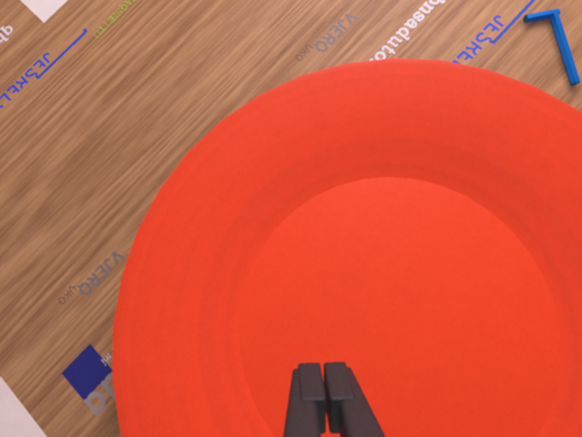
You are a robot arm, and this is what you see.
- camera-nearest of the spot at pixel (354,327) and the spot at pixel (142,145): the spot at pixel (354,327)
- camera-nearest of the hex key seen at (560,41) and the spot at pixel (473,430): the spot at pixel (473,430)
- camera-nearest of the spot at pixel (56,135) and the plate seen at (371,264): the plate seen at (371,264)
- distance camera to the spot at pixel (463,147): 0.15m
